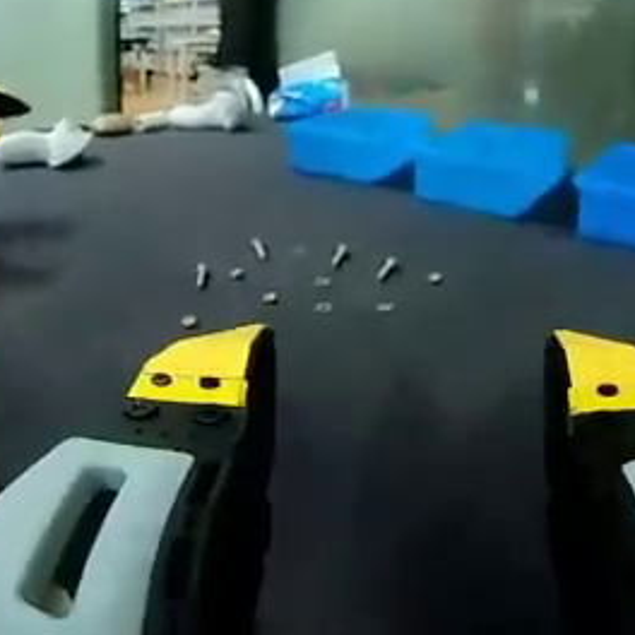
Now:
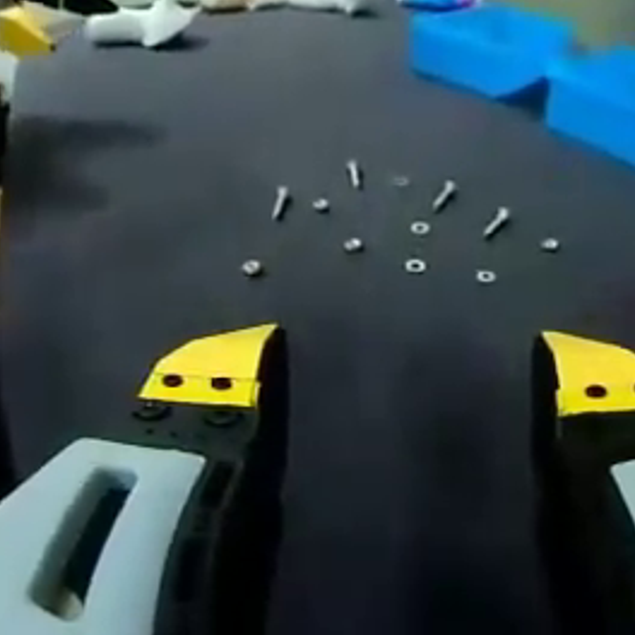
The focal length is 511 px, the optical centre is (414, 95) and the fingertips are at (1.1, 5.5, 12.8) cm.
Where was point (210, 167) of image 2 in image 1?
[133, 253]
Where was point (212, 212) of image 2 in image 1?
[144, 286]
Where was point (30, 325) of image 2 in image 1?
[0, 384]
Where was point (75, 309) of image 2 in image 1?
[40, 367]
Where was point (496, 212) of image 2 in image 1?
[385, 261]
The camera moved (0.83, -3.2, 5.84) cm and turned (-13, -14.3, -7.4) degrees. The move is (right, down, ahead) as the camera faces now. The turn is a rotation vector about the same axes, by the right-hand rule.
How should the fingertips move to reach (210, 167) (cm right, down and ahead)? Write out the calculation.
In image 1: (133, 253)
Lens distortion: too large to triangulate
Depth by eye: about 31.7 cm
Right of the camera: about -13.5 cm
Down from the camera: about 4.8 cm
Offset = (right, down, depth) - fingertips = (-13.5, 4.8, 31.7) - (1.1, 5.5, 12.8) = (-14.6, -0.7, 18.9) cm
Would the fingertips close on that exact spot? no
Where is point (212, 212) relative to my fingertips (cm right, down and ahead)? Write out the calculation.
In image 1: (144, 286)
Lens distortion: too large to triangulate
Depth by eye: about 27.3 cm
Right of the camera: about -11.7 cm
Down from the camera: about 6.8 cm
Offset = (right, down, depth) - fingertips = (-11.7, 6.8, 27.3) - (1.1, 5.5, 12.8) = (-12.8, 1.3, 14.5) cm
Would the fingertips close on that exact spot? no
